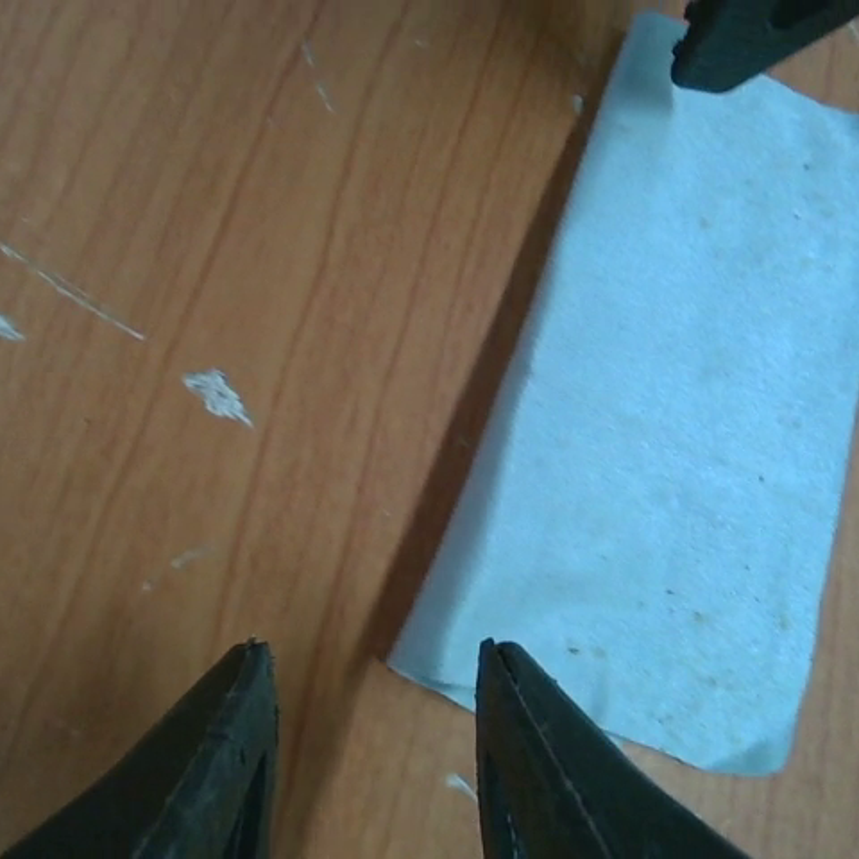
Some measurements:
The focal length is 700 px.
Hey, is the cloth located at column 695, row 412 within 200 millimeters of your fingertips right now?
yes
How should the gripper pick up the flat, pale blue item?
Pinch an edge and lift gently.
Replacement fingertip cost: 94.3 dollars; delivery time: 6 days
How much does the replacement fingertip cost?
94.3 dollars
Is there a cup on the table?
No, there is no cup in view.
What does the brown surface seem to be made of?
Wood or wood-look laminate.
